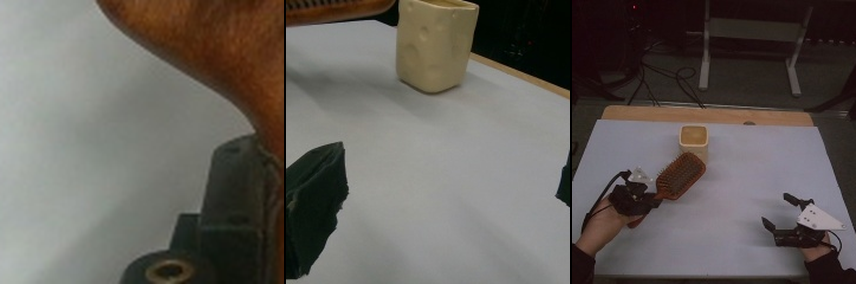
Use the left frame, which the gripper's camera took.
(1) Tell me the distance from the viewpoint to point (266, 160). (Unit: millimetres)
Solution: 87 mm
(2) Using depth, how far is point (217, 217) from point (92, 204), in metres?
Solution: 0.114 m
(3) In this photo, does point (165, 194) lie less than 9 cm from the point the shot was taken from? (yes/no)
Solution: no
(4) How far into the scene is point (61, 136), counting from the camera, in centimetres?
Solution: 19.4 cm
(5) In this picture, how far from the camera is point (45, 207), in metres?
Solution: 0.186 m
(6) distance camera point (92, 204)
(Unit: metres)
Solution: 0.185 m
